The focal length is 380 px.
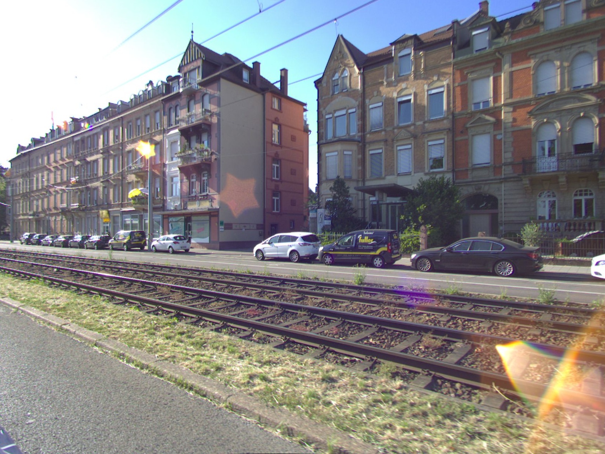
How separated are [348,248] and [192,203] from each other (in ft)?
67.4

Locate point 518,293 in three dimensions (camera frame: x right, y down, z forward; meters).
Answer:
(5.80, 1.73, 10.62)

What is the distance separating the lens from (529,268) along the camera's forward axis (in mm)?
14649

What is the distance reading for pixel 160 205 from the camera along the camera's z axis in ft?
127

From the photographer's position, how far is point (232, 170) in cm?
3398

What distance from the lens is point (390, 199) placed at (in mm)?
29292

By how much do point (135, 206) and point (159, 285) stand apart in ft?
109

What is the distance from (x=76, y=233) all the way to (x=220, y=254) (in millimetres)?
33166

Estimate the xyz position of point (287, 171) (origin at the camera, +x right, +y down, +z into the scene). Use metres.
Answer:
(-1.67, -5.67, 39.61)

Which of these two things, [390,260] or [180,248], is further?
[180,248]

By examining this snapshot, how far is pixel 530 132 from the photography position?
78.1ft

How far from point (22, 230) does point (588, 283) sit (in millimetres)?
83083

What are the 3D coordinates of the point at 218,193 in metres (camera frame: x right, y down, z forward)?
(-7.43, -2.90, 32.81)

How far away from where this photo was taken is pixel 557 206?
88.7ft

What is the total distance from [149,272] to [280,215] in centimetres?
2433

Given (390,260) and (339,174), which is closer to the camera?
(390,260)

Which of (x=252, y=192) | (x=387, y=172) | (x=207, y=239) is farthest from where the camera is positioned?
(x=252, y=192)

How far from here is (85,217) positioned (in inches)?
1979

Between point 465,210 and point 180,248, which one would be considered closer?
point 465,210

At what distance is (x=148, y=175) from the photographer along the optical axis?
33.4m

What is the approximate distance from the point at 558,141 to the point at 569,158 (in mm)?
1144

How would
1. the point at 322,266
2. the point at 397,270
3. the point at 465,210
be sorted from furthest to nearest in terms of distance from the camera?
the point at 465,210 > the point at 322,266 > the point at 397,270

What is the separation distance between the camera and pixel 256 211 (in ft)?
119
